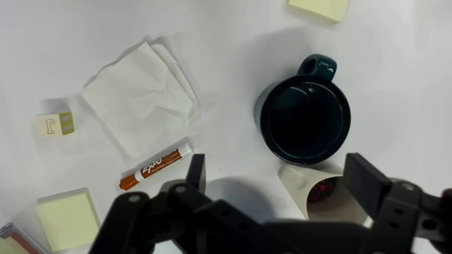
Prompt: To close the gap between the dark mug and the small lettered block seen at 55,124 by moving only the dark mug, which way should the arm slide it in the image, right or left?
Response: Left

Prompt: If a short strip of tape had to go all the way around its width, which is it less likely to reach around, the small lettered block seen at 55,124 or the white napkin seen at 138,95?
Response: The white napkin

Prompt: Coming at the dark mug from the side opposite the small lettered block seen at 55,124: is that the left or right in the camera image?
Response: Right

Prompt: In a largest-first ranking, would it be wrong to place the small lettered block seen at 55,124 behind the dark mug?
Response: No

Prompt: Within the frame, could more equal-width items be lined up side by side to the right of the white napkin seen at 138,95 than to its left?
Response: Yes

